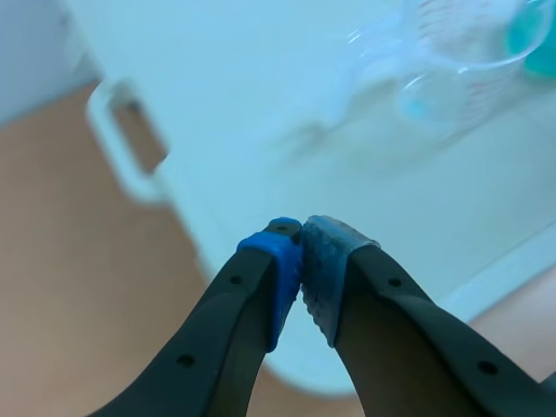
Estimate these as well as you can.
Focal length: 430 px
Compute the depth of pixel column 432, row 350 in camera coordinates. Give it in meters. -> 0.069 meters
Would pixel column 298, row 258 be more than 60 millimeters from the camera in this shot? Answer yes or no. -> yes
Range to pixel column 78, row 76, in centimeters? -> 63.9 centimeters
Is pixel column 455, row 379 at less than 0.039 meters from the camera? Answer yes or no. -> no
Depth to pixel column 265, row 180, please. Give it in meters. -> 0.326 meters
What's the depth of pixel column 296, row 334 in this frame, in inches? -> 10.6 inches
